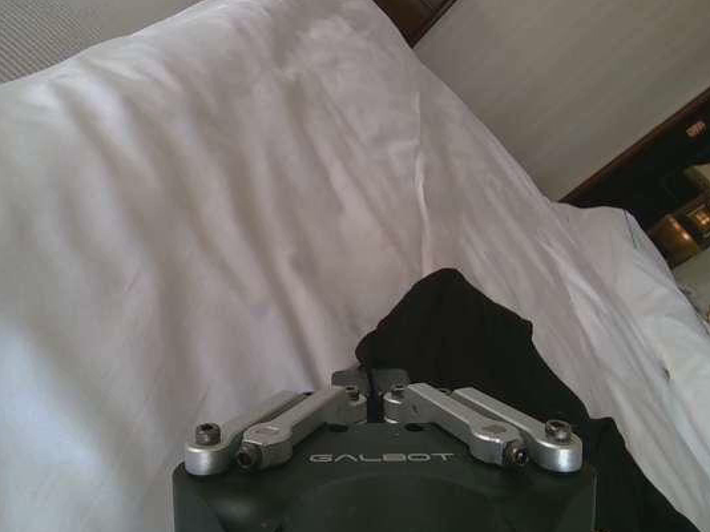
Which one is less deep in the scene, the surface at (561,220) or the duvet at (177,198)? the duvet at (177,198)
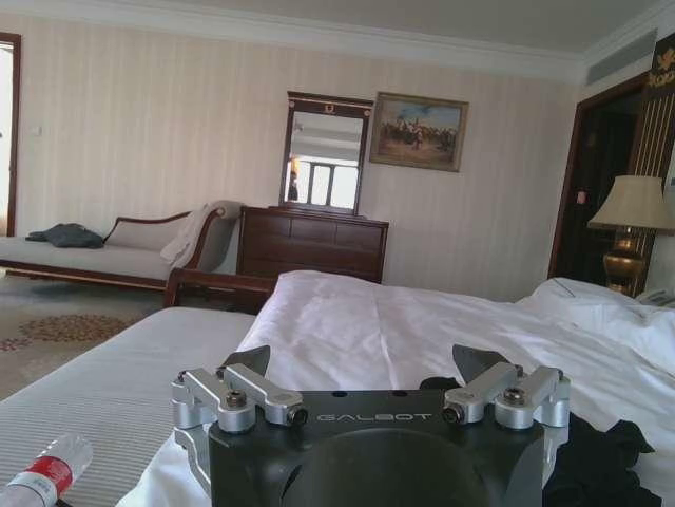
Which one is less deep in the scene, the T-shirt at (610,466) or the surface at (315,285)? the T-shirt at (610,466)
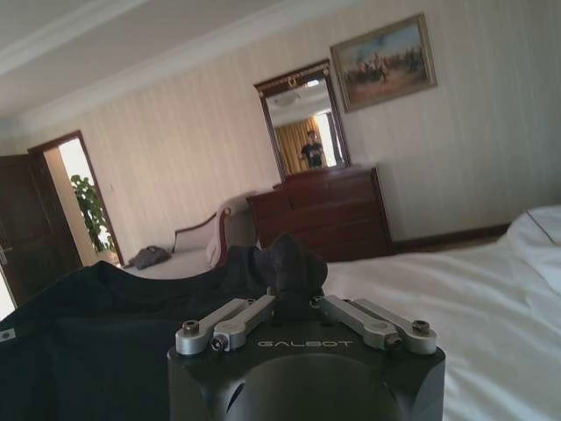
Which one is less deep in the scene, the surface at (201,14) or the bed at (491,298)? the bed at (491,298)
